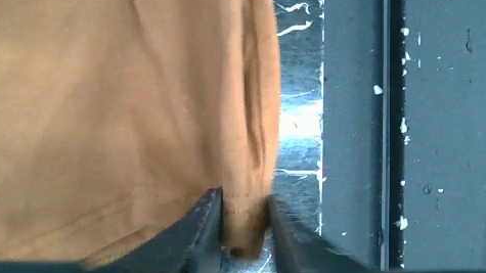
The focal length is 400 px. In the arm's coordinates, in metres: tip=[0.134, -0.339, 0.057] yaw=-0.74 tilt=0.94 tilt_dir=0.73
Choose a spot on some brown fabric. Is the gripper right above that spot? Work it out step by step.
Brown fabric: at (101, 87)
Going straight down, the gripper lands at: (244, 203)
Gap right in the image ~ -0.059 m
Gap up in the image ~ 0.047 m
Image right, in the arm's axes = (cos(yaw), sin(yaw)) = (cos(-0.74), sin(-0.74)) = (0.738, -0.674)
Image up, in the arm's axes = (-sin(yaw), cos(yaw)) = (0.674, 0.738)
Move = gap right * image right + gap up * image up = -0.059 * (0.738, -0.674) + 0.047 * (0.674, 0.738) = (-0.012, 0.074) m
Target = tip + move = (0.134, -0.339) + (-0.012, 0.074) = (0.122, -0.265) m
Distance to move = sqrt((-0.012)**2 + 0.074**2) = 0.075 m
Lined up (within 0.02 m)? 0.075 >= 0.02, so no
